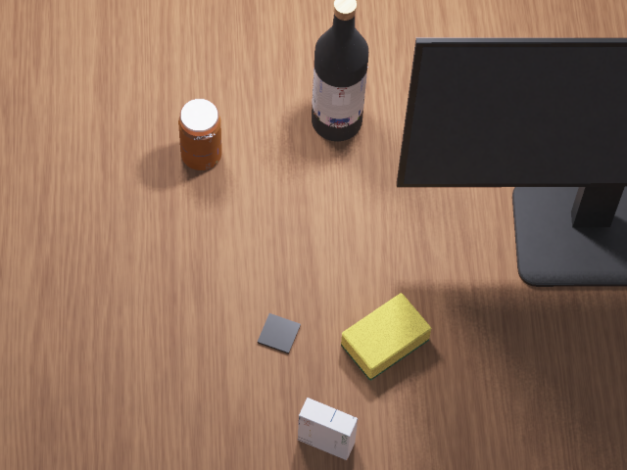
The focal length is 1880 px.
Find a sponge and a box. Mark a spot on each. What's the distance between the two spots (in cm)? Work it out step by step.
Sponge: pixel (385, 336), depth ≈ 258.6 cm
Box: pixel (327, 429), depth ≈ 247.5 cm
Gap across the image ≈ 14.2 cm
Depth gap = 258.6 - 247.5 = 11.1 cm
Straight-line distance = sqrt(gap across the image^2 + depth gap^2) = sqrt(14.2^2 + 11.1^2) = 18.0 cm
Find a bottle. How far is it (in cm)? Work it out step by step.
Location: (340, 76)
Opposite edges: (313, 68), (366, 71)
Size in the image = sqrt((366 - 313)^2 + (71 - 68)^2) = 53 px
True size ≈ 7.4 cm
Distance = focal length * true size / size in the image = 1880 * 7.4 / 53 = 262.5 cm
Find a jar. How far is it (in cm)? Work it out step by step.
Location: (200, 134)
Opposite edges: (180, 135), (221, 133)
Size in the image = sqrt((221 - 180)^2 + (135 - 133)^2) = 41 px
True size ≈ 5.8 cm
Distance = focal length * true size / size in the image = 1880 * 5.8 / 41 = 266.0 cm
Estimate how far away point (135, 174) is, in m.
2.738
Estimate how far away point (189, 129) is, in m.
2.646
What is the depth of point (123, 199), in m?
2.719
